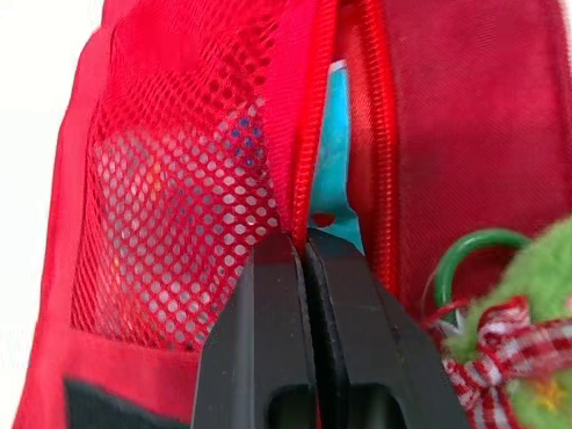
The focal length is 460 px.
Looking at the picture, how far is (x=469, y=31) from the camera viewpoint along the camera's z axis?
0.111 m

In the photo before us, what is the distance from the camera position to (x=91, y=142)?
0.494 ft

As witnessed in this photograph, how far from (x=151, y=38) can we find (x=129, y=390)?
0.373ft

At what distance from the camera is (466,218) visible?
102 mm

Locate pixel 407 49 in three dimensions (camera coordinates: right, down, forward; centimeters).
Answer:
(3.0, -4.1, 11.4)

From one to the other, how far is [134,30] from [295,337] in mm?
140

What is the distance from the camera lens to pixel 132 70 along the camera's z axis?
5.92 inches

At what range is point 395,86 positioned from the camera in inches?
4.43

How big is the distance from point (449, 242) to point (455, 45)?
4.8 cm

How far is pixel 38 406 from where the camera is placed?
14.5cm

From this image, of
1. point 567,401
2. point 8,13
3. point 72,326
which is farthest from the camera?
point 8,13

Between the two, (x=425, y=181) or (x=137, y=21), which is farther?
(x=137, y=21)

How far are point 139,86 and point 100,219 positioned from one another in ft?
0.148

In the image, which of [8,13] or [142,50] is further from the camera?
[8,13]

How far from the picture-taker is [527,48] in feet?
0.349

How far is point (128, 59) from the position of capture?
0.155m

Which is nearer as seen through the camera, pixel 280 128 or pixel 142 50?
pixel 280 128

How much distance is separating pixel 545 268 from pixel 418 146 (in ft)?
0.139

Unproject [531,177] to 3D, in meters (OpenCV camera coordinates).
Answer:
(0.052, -0.008, 0.099)

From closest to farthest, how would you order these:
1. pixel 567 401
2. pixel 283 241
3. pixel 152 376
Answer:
pixel 567 401
pixel 283 241
pixel 152 376

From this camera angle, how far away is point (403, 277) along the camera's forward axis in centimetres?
10.5

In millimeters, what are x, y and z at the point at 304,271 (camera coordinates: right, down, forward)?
(4, 12, 93)

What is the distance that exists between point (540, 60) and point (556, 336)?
6.4 cm
